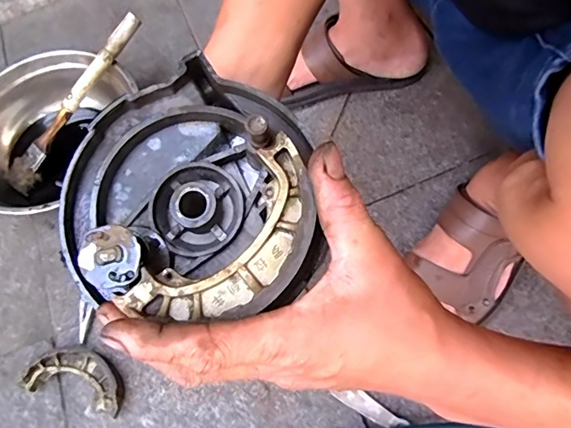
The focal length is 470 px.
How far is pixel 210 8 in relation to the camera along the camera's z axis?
761 mm

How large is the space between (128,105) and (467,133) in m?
0.462

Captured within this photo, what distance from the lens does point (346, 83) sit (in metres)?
0.625

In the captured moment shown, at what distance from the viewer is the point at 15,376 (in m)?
0.528

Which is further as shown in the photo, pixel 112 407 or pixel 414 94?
pixel 414 94

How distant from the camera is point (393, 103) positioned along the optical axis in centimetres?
63.6

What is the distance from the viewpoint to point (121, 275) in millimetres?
231

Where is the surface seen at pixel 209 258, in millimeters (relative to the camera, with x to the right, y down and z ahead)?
(-44, 25, 269)

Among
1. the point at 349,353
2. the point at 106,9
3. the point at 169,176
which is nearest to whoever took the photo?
the point at 349,353

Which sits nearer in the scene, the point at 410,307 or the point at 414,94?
the point at 410,307

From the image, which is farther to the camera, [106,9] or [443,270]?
[106,9]

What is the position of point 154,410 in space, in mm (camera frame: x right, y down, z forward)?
(-145, 215, 513)

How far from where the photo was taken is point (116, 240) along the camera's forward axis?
23.3 cm

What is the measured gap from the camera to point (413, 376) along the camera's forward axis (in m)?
0.231

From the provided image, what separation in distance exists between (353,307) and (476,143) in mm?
450

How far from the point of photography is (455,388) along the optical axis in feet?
0.765

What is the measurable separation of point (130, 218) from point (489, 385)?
8.15 inches

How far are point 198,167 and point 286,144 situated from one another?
0.067 meters

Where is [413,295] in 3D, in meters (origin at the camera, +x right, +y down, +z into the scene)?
(0.059, 0.038, 0.225)

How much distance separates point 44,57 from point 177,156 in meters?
0.483

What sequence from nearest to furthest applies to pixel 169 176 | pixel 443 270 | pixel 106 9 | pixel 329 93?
1. pixel 169 176
2. pixel 443 270
3. pixel 329 93
4. pixel 106 9

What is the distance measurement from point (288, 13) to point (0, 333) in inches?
19.66

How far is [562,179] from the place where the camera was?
18.2 cm
